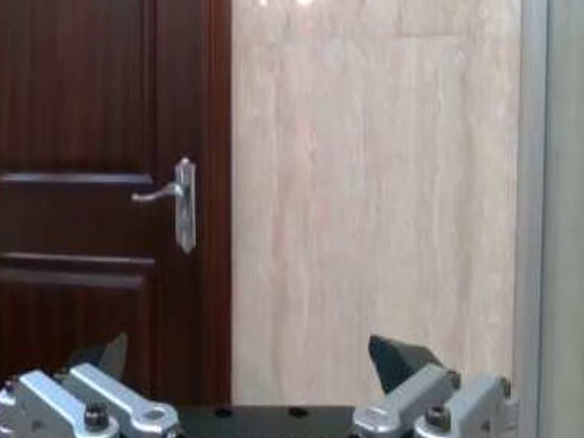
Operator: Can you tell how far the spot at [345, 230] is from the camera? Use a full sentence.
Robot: Looking through the camera, the spot at [345, 230] is about 37.5 inches away.
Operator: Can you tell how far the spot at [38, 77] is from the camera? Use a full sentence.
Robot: Looking through the camera, the spot at [38, 77] is about 41.4 inches away.
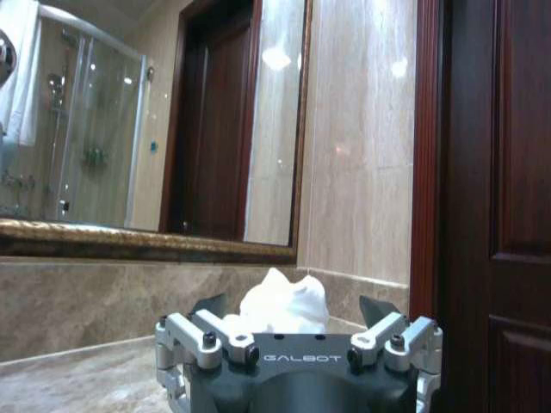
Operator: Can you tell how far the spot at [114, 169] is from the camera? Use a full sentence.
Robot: Looking through the camera, the spot at [114, 169] is about 85.2 inches away.
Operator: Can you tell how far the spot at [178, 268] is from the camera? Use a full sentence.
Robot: Looking through the camera, the spot at [178, 268] is about 26.3 inches away.
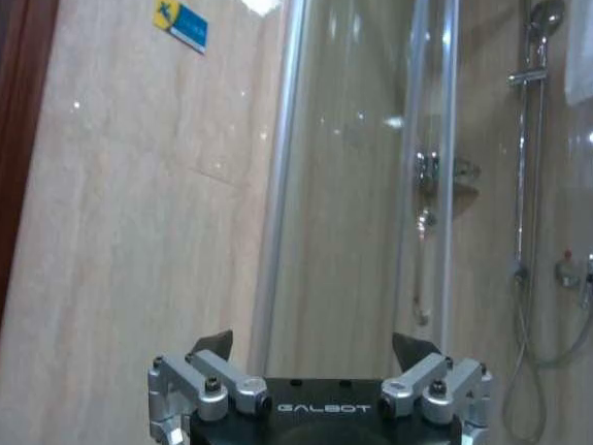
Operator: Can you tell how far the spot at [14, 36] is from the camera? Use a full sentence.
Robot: Looking through the camera, the spot at [14, 36] is about 22.0 inches away.
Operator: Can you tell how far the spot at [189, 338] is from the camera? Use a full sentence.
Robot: Looking through the camera, the spot at [189, 338] is about 29.5 inches away.
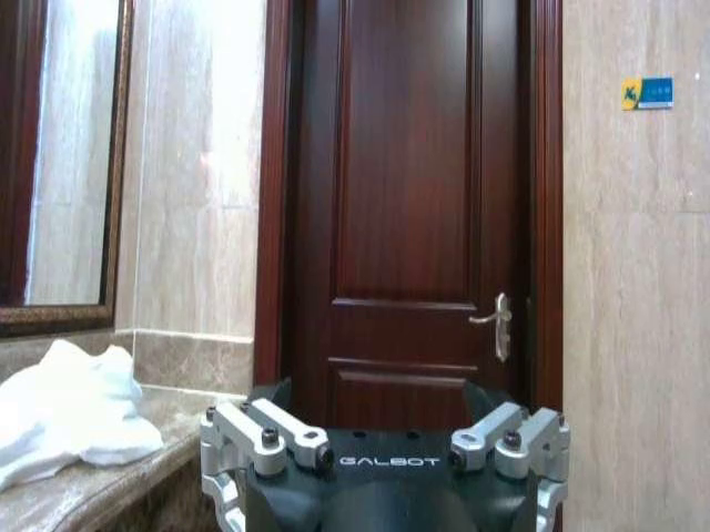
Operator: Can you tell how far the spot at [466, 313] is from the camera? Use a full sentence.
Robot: Looking through the camera, the spot at [466, 313] is about 41.4 inches away.
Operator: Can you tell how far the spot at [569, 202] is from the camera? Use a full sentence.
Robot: Looking through the camera, the spot at [569, 202] is about 37.2 inches away.
